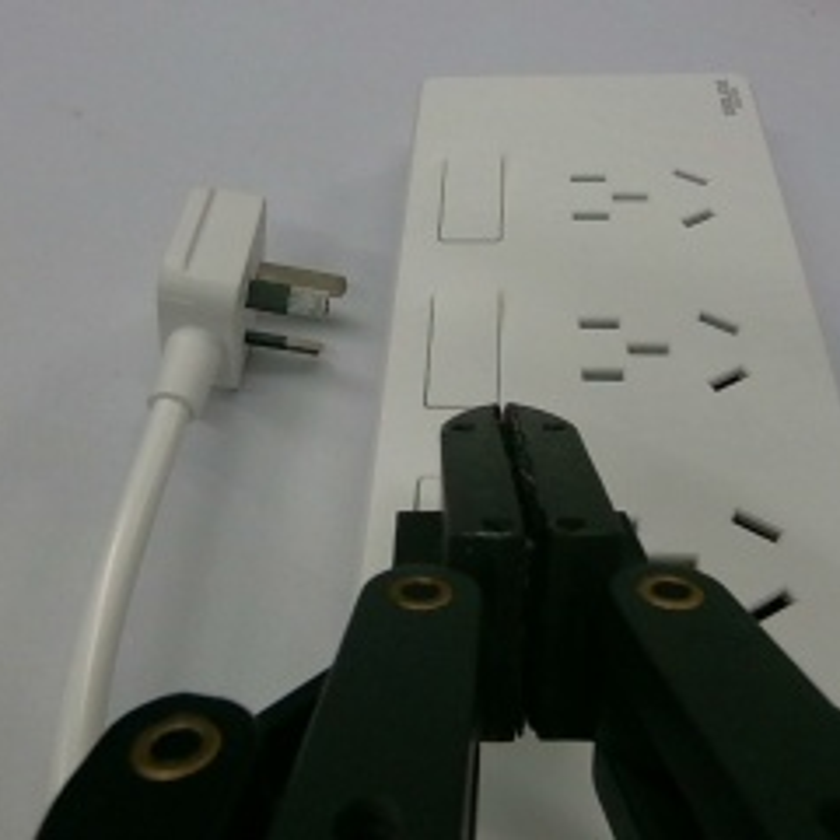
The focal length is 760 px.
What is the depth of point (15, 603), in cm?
15.0
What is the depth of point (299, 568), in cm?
15.1
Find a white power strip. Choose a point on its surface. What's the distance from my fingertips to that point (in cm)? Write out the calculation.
Where the fingertips would meet: at (496, 464), depth ≈ 11.2 cm
White power strip: at (603, 306), depth ≈ 15.3 cm
Forward = object depth − fingertip depth = 15.3 − 11.2 = 4.1 cm
Right of the fingertips ≈ 2.5 cm
Down from the fingertips ≈ -2.9 cm
Straight-line distance = √(forward² + right² + down²) = √(4.1² + 2.5² + (-2.9)²) = 5.6 cm
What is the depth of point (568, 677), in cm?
7.6
